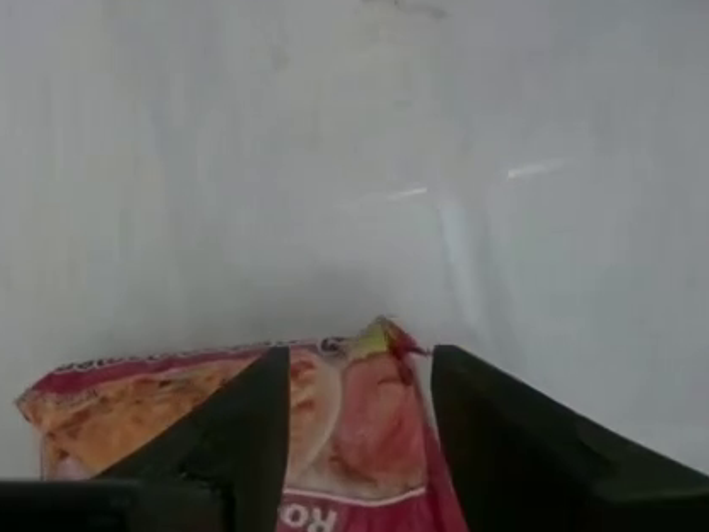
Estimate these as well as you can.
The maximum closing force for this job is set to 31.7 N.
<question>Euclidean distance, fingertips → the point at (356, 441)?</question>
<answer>49 mm</answer>
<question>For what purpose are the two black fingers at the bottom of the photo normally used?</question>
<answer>Grasping and holding objects</answer>
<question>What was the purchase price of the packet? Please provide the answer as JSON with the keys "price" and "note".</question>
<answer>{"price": null, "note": "The price cannot be determined from the photo."}</answer>
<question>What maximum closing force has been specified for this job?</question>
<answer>31.7 N</answer>
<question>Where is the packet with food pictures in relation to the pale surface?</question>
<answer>On top of the pale surface</answer>
